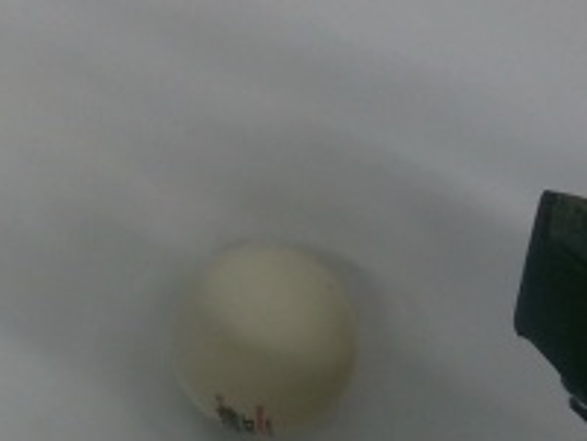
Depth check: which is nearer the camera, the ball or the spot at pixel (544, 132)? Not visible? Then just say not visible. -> ball
